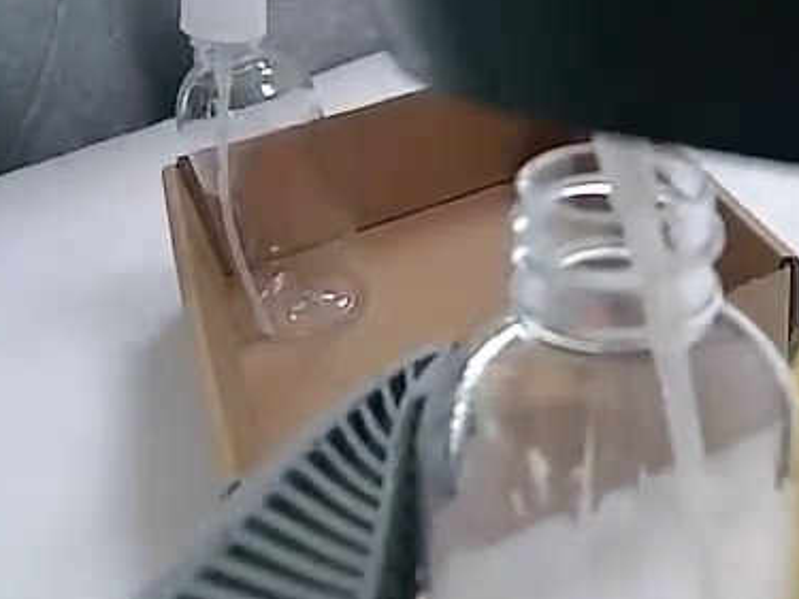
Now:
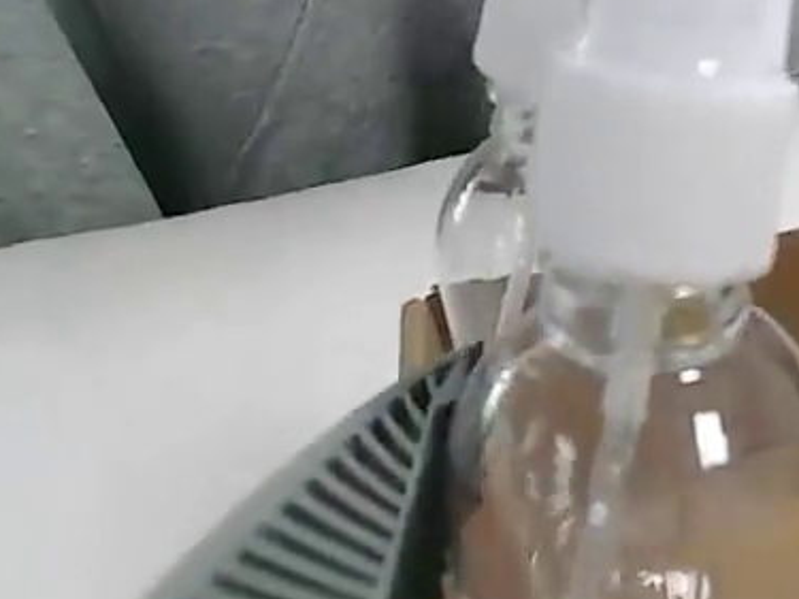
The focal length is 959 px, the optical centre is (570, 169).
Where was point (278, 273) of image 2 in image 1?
[67, 200]
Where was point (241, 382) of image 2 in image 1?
[56, 259]
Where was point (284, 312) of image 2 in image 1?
[77, 219]
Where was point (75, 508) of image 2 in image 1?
out of view
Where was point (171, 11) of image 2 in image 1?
out of view
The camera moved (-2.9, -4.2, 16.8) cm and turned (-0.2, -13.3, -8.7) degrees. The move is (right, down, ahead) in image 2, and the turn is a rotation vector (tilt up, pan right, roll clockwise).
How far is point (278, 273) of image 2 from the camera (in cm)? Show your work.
Same point in image 1: (67, 200)
Lens distortion: small
With the camera's turn undone = (67, 200) rotated by (0.2, 13.3, 8.7) degrees = (325, 140)
Shift in y = 140 - 273 = -133 px
Pixels from centre = 140 - 169 = -29 px
Depth = (focal length * move down - pixels from centre * move ahead) / shift = (959 * (-4.2) - (-29) * 16.8) / (-133) = (-4027.8 - (-487.2)) / (-133) = -3540.6 / (-133) = 26.6 cm
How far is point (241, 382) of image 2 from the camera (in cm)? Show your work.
Same point in image 1: (56, 259)
Lens distortion: small
With the camera's turn undone = (56, 259) rotated by (0.2, 13.3, 8.7) degrees = (308, 192)
Shift in y = 192 - 382 = -190 px
Pixels from centre = 192 - 169 = 23 px
Depth = (focal length * move down - pixels from centre * move ahead) / shift = (959 * (-4.2) - 23 * 16.8) / (-190) = (-4027.8 - 386.4) / (-190) = -4414.2 / (-190) = 23.2 cm
